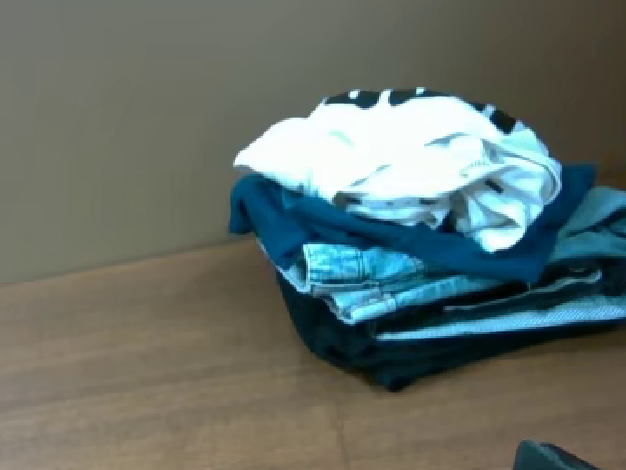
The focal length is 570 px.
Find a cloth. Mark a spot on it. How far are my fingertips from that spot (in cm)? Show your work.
Where the fingertips would meet: pixel (250, 466), depth ≈ 9.5 cm
Cloth: pixel (399, 154), depth ≈ 40.5 cm
Ahead = object depth - fingertip depth = 40.5 - 9.5 = 31.0 cm
Right of the fingertips ≈ 10.6 cm
Down from the fingertips ≈ -11.0 cm
Distance = √(ahead² + right² + down²) = √(31.0² + 10.6² + (-11.0)²) = 34.6 cm
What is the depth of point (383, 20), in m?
0.540
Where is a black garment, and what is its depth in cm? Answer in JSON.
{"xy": [390, 362], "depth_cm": 38.9}
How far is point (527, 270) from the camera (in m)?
0.386
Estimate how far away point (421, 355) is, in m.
0.390
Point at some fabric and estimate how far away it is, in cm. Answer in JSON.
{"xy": [371, 281], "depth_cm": 40.8}
